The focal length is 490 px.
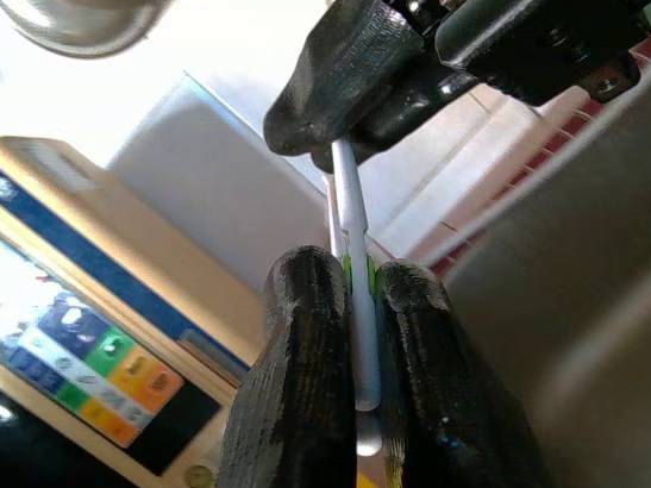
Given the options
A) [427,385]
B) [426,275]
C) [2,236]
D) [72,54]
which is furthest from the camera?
[72,54]

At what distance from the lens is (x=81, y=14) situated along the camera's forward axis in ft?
1.41

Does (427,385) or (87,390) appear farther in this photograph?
(87,390)

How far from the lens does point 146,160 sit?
477mm

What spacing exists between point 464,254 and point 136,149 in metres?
0.33

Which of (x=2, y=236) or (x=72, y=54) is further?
(x=72, y=54)

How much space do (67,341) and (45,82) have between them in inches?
11.51

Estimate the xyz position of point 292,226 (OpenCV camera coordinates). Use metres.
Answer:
(-0.034, -0.017, 0.481)

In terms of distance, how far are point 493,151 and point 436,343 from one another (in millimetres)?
434

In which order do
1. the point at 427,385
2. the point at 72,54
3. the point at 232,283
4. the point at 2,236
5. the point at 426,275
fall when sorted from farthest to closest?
the point at 72,54
the point at 232,283
the point at 2,236
the point at 426,275
the point at 427,385

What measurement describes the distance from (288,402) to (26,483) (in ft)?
1.23

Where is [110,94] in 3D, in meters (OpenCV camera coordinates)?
(-0.212, -0.147, 0.475)

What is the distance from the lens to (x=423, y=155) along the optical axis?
0.47 metres

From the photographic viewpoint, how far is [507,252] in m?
0.38

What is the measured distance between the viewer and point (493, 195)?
40.6cm

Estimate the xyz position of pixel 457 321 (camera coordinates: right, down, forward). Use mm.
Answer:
(21, 12, 75)

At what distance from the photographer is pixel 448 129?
463mm

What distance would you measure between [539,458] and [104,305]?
310 mm

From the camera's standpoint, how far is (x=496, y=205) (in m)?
0.38

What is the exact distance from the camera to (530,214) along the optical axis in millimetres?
378

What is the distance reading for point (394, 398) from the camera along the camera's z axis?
0.07 metres

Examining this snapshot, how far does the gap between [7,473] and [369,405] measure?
1.217ft
